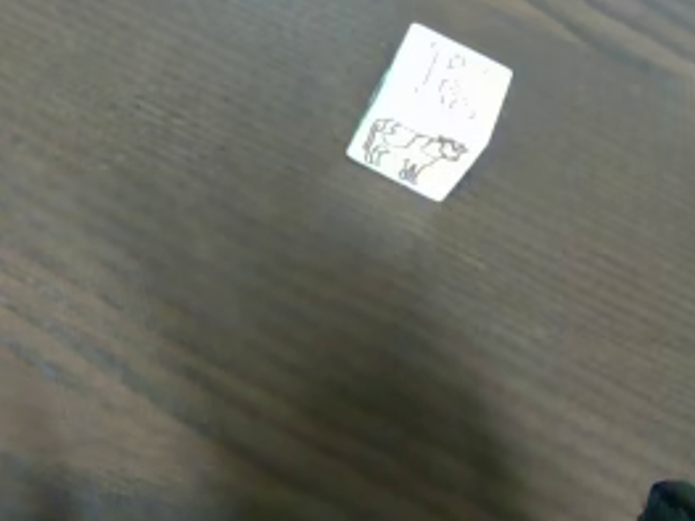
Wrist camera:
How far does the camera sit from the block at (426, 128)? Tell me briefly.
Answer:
219 mm.
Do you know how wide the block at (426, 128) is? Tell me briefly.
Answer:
The block at (426, 128): about 31 mm.
